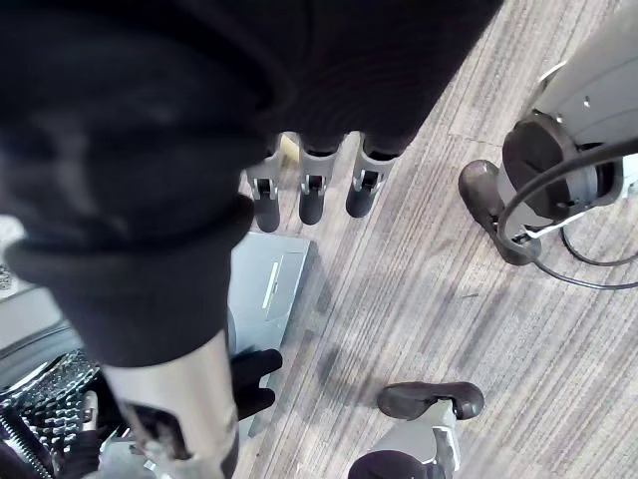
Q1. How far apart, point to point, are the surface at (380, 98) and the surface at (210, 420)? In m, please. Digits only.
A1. 0.083

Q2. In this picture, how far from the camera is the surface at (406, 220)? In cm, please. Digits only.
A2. 58.8

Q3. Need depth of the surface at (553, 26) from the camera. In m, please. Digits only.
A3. 0.477

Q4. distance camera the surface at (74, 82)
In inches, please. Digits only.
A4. 1.5

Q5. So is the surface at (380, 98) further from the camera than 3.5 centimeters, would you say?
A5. yes

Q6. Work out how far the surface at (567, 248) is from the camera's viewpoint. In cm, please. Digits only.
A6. 48.5

